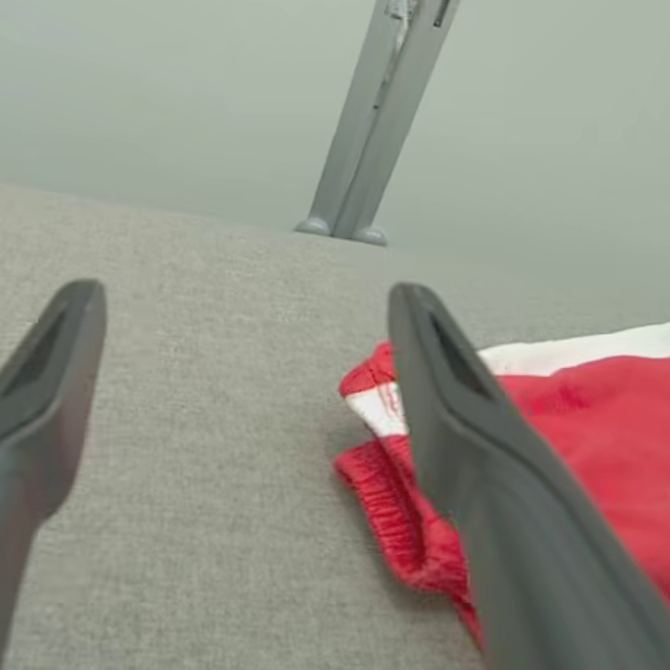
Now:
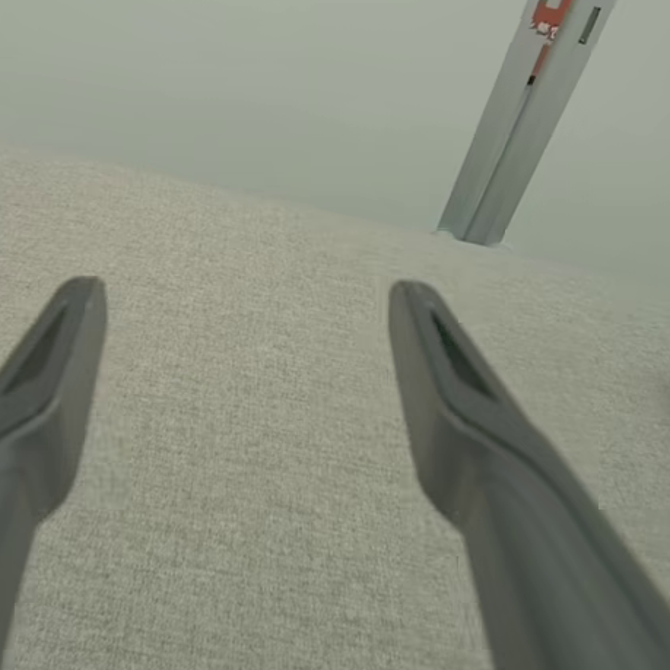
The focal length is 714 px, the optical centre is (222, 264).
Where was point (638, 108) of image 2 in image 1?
[493, 90]
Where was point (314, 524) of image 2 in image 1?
[149, 598]
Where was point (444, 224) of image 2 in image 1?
[314, 215]
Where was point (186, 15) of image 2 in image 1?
[29, 3]
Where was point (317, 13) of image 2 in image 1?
[170, 0]
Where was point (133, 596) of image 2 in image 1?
out of view
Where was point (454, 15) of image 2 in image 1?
[310, 0]
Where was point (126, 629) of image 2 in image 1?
out of view
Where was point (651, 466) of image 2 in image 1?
hidden
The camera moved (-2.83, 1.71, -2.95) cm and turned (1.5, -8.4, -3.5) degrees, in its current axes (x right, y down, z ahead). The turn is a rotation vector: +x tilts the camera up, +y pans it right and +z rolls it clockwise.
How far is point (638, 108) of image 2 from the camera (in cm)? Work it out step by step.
In image 1: (493, 90)
Lens distortion: small
Corrected for the turn = (493, 90) rotated by (-1.5, 8.4, 3.5) degrees = (629, 119)
Parallax in y = 119 - 108 = 11 px
Pixels from centre = 119 - 264 = -145 px
Depth = (focal length * move down - pixels from centre * move ahead) / parallax = (714 * 1.71 - (-145) * (-2.95)) / 11 = (1220.94 - 427.75) / 11 = 793.19 / 11 = 72.1 cm
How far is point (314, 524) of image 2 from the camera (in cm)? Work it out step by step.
In image 1: (149, 598)
Lens distortion: small
Corrected for the turn = (149, 598) rotated by (-1.5, 8.4, 3.5) degrees = (233, 617)
Parallax in y = 617 - 524 = 93 px
Pixels from centre = 617 - 264 = 353 px
Depth = (focal length * move down - pixels from centre * move ahead) / parallax = (714 * 1.71 - 353 * (-2.95)) / 93 = (1220.94 - (-1041.35)) / 93 = 2262.29 / 93 = 24.3 cm
